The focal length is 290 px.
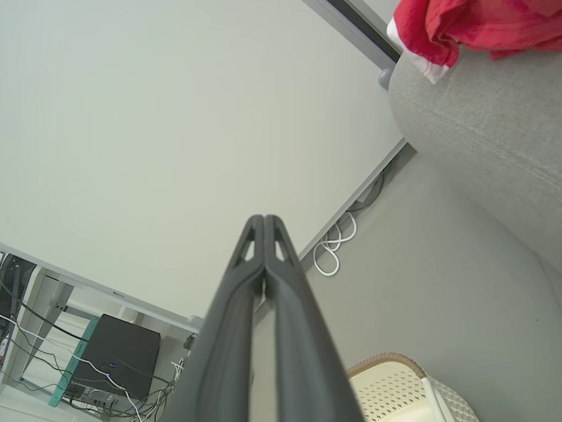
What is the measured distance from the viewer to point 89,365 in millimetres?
1508

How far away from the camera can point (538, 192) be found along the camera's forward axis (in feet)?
0.674

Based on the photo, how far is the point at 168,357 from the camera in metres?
1.811

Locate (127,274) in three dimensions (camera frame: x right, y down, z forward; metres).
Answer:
(-0.482, 0.198, 0.874)

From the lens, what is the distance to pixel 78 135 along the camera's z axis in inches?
25.69

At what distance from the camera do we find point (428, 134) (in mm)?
346

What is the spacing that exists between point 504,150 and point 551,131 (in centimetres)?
3.7

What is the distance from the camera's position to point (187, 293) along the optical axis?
0.944 meters

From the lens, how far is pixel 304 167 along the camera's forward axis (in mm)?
769

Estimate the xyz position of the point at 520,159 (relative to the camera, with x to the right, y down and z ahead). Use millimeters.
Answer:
(177, -38, 215)

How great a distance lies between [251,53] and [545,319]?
70.7cm

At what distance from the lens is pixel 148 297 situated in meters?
0.932

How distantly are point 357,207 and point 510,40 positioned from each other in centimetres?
72.5

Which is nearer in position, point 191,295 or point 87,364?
point 191,295

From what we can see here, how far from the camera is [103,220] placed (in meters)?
0.773

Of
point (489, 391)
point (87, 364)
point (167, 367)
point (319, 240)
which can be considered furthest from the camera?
point (167, 367)

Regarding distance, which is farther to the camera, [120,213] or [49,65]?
[120,213]

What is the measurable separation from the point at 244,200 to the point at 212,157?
146mm

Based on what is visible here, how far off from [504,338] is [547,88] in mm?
416

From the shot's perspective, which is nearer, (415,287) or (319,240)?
(415,287)

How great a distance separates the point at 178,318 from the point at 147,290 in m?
0.162

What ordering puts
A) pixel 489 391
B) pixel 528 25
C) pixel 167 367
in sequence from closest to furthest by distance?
pixel 528 25
pixel 489 391
pixel 167 367

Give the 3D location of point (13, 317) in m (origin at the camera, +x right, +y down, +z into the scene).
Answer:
(-1.041, 0.418, 1.027)
